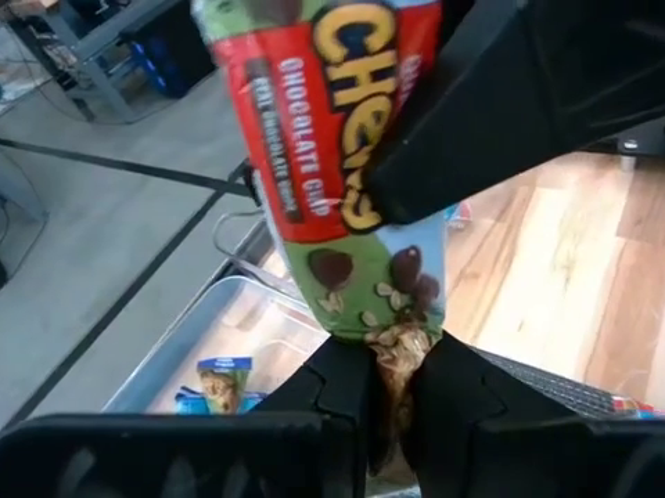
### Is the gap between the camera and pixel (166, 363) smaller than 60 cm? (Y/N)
Y

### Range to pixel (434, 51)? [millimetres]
I'd say 66 mm.

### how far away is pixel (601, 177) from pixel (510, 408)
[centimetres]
Roughly 40.2 cm in a straight line.

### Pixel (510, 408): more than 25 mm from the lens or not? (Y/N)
Y

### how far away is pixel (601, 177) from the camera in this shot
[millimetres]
That's 388 mm.

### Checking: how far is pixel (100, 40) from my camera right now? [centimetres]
Approximately 261.0 cm.

